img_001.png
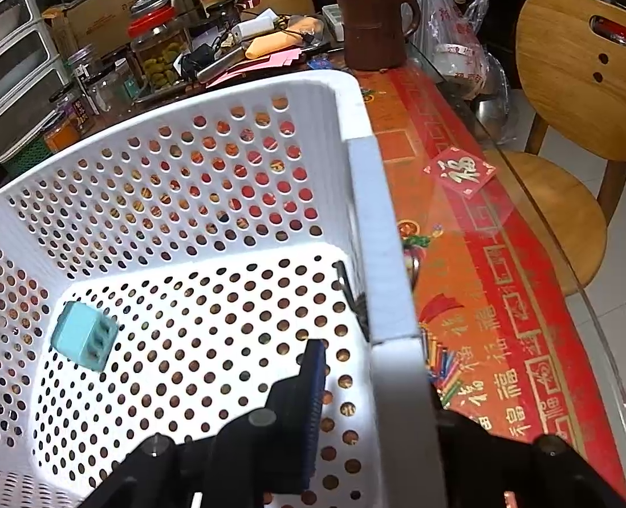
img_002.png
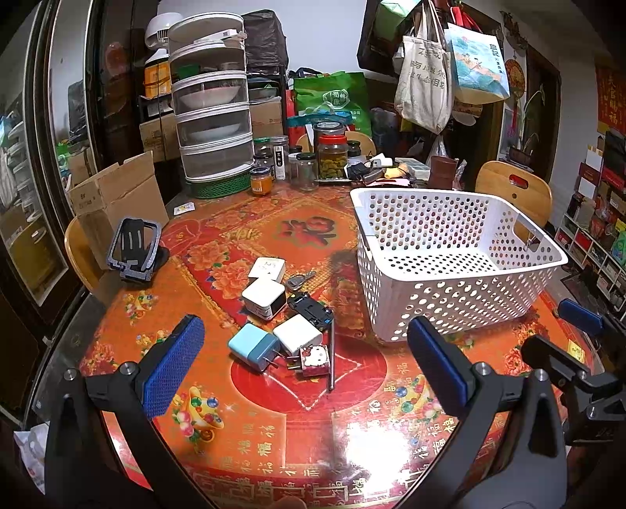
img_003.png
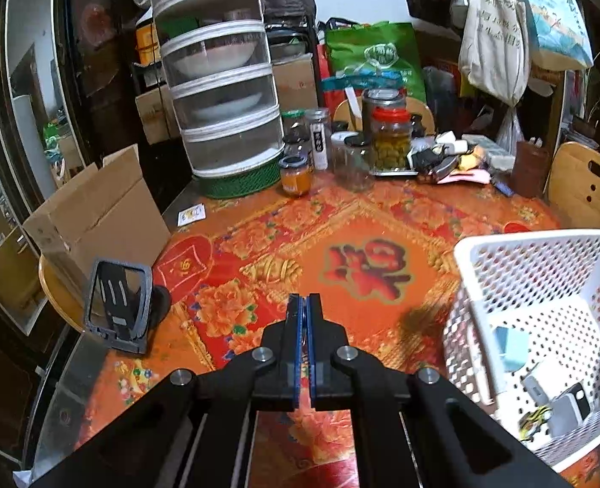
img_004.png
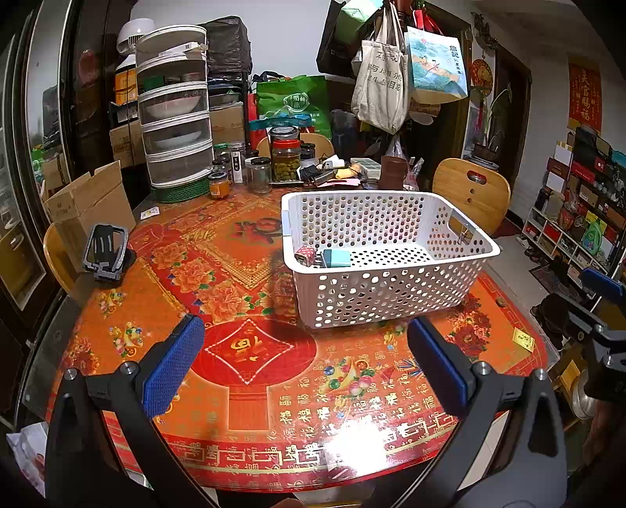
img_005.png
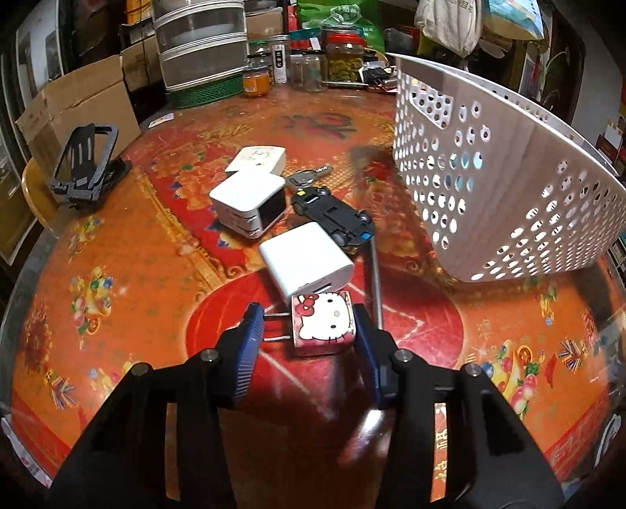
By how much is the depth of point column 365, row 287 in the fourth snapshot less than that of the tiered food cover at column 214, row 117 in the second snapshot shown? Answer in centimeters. 32.9 cm
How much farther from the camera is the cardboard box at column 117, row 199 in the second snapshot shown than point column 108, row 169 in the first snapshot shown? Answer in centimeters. 17.0 cm
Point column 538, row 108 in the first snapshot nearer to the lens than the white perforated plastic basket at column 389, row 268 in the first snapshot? no
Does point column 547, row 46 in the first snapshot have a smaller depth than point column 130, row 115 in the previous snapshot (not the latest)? yes
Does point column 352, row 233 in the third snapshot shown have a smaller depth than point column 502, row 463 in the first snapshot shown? no
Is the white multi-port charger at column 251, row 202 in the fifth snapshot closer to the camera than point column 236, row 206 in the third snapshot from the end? yes
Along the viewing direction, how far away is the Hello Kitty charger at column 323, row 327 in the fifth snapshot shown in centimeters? 10.9 cm
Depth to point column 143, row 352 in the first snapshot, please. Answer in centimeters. 22.1 cm
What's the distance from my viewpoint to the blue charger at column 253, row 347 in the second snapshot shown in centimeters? 25.0 cm
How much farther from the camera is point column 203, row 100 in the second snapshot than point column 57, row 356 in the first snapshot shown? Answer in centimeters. 31.3 cm
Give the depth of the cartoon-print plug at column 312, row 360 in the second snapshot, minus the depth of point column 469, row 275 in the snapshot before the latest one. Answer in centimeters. -5.5 cm
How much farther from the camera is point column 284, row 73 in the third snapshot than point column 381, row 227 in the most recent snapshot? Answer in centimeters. 60.8 cm
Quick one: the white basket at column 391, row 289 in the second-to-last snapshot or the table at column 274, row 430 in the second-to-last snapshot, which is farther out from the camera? the white basket
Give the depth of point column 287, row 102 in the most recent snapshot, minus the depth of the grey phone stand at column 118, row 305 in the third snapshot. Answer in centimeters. 14.3 cm
